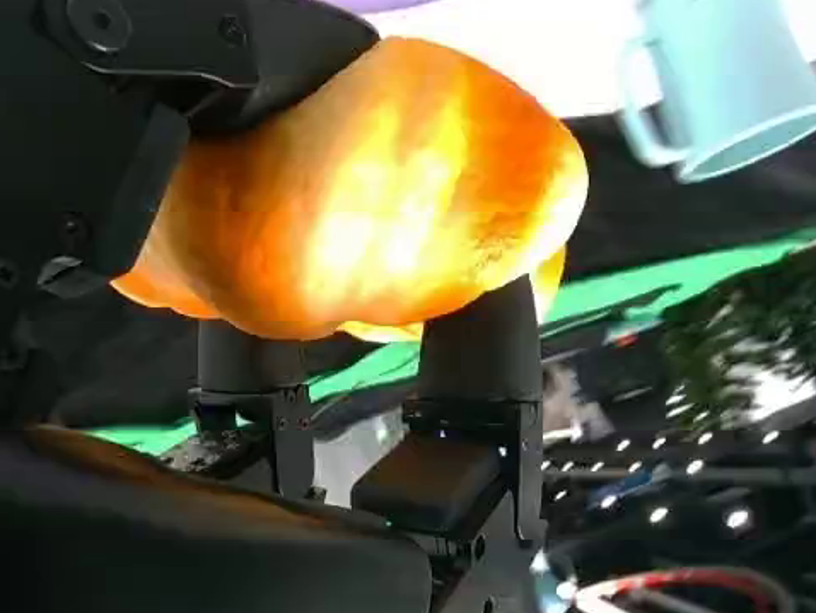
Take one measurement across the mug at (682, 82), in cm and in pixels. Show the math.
Real span ≈ 8.7 cm
Edge pixels: (622, 116), (788, 24)
Apparent span = √((788 − 622)² + (116 − 24)²) = 190 px
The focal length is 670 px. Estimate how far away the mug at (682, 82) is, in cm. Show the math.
Distance = focal length × real span / apparent span = 670 × 8.7 / 190 = 30.7 cm
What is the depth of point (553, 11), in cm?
33.6
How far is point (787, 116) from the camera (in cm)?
31.5
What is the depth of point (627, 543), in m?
5.484
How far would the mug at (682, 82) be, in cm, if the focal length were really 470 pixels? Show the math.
Distance = focal length × real span / apparent span = 470 × 8.7 / 190 = 21.5 cm
